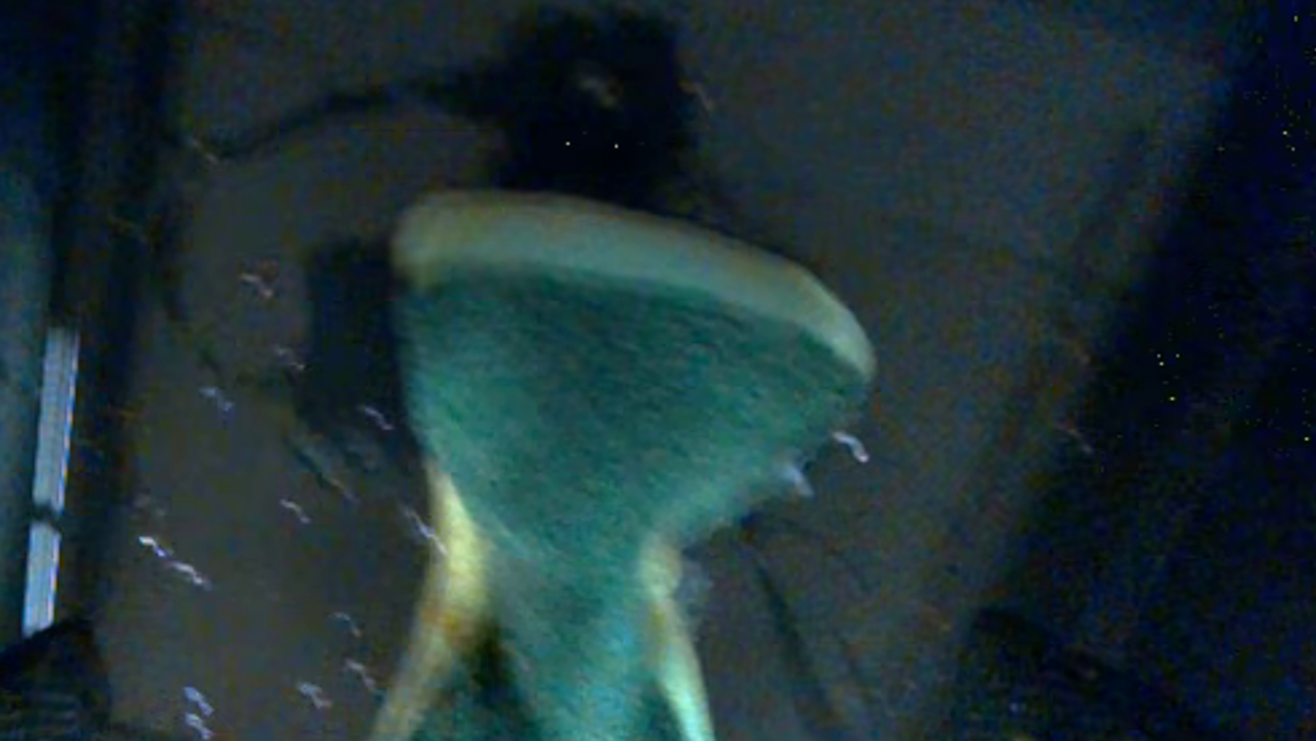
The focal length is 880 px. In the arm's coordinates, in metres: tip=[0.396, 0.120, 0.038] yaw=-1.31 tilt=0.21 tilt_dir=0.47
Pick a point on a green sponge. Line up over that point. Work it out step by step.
Green sponge: pixel (635, 363)
Where the gripper would land: (539, 590)
Gap right in the image: about 0.011 m
Gap up in the image: about 0.030 m
Image right, in the arm's axes = (cos(yaw), sin(yaw)) = (cos(-1.31), sin(-1.31)) = (0.258, -0.966)
Image up, in the arm's axes = (-sin(yaw), cos(yaw)) = (0.966, 0.258)
Move = gap right * image right + gap up * image up = 0.011 * (0.258, -0.966) + 0.030 * (0.966, 0.258) = (0.032, -0.003) m
Target = tip + move = (0.396, 0.120) + (0.032, -0.003) = (0.428, 0.117) m
Length of the move = sqrt(0.032^2 + (-0.003)^2) = 0.032 m
Lined up already (within 0.02 m)? 0.032 >= 0.02, so no
